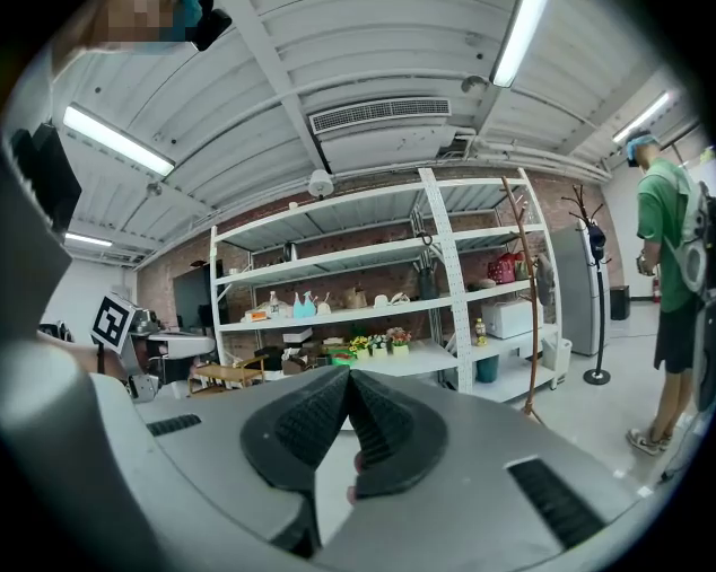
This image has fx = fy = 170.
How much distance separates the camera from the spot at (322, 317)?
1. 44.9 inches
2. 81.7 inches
1.

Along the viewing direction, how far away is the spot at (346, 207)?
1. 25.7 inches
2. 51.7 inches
2.

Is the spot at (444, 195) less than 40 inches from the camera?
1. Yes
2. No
2.

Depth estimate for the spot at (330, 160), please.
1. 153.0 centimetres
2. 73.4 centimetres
1.

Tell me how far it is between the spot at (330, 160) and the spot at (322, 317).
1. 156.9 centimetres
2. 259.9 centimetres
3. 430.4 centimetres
1.

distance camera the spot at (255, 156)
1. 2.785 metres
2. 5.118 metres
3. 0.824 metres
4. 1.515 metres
4.

